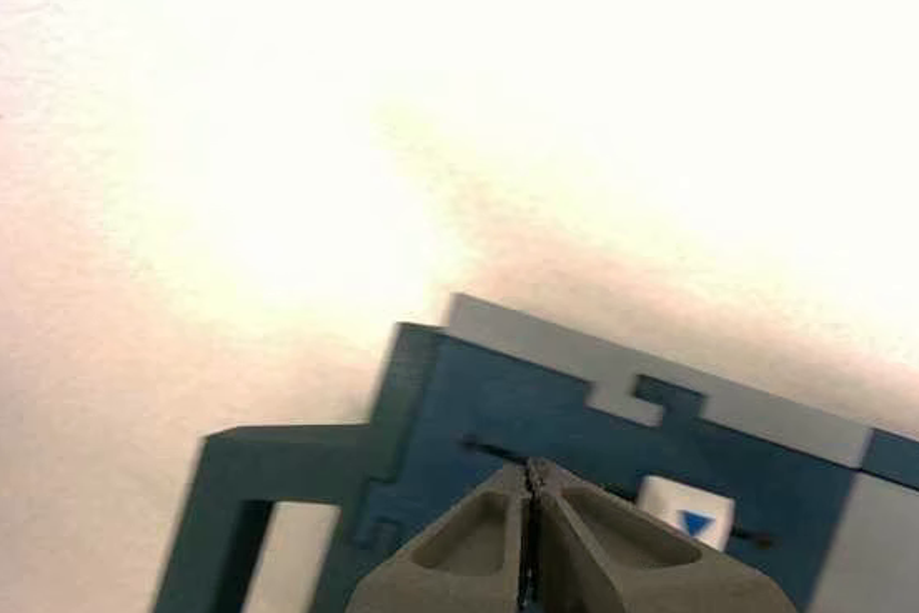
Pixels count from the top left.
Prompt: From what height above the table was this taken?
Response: 247mm

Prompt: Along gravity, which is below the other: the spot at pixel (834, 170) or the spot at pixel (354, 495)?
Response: the spot at pixel (834, 170)

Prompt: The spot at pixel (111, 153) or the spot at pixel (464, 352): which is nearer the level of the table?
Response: the spot at pixel (111, 153)

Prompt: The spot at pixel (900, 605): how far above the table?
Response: 85mm

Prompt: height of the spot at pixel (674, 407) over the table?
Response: 85mm

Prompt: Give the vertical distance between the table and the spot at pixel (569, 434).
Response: 86mm

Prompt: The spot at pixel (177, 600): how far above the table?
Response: 86mm

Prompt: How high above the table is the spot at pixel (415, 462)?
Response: 86mm

